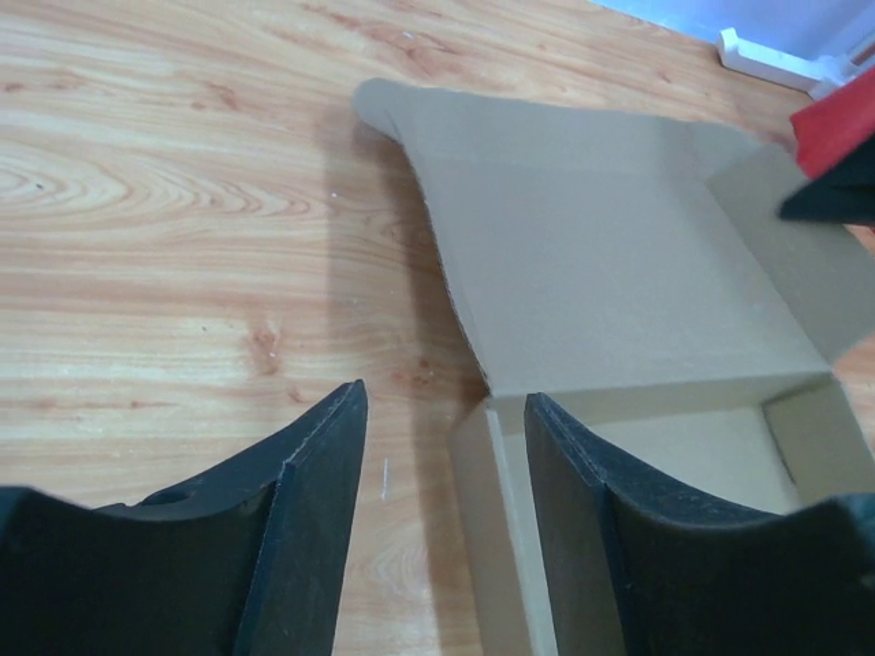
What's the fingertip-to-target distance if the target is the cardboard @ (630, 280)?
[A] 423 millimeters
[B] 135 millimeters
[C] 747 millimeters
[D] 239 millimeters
[D]
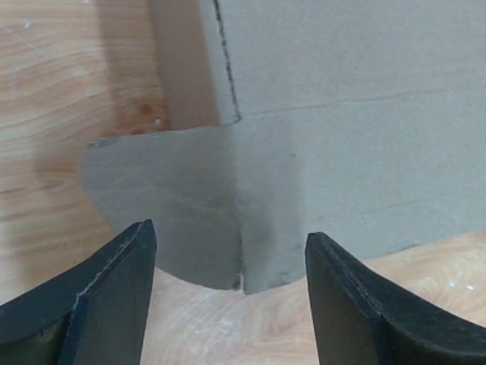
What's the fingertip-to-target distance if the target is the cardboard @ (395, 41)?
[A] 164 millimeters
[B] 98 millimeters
[B]
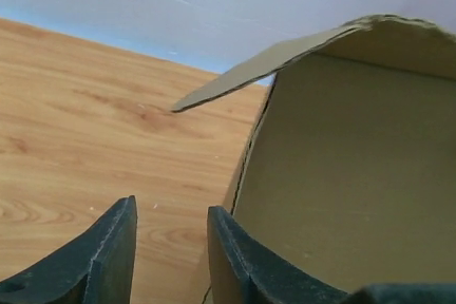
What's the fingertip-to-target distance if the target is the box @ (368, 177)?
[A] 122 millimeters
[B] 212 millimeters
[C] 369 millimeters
[A]
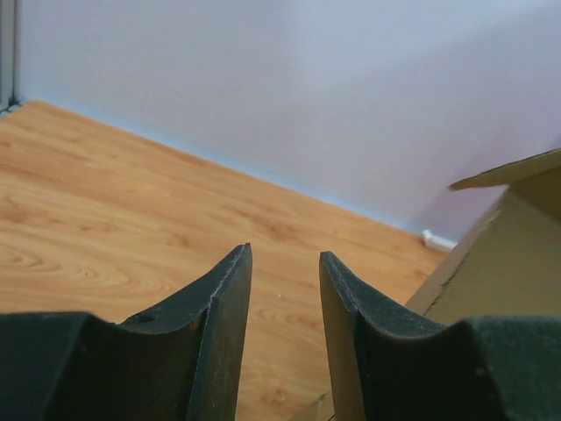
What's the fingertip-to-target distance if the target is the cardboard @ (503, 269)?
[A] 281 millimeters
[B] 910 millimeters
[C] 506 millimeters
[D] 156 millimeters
[D]
